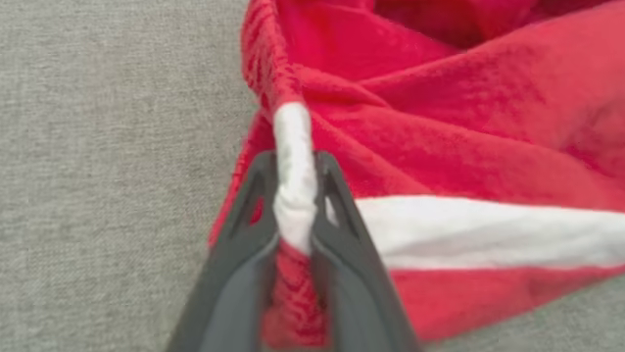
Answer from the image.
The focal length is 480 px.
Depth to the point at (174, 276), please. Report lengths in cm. I'd say 12.3 cm.
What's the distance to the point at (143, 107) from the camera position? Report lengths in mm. About 151 mm.
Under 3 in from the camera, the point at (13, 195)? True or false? false
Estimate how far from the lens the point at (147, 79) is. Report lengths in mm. 157 mm.
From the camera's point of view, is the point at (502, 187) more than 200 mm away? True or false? false
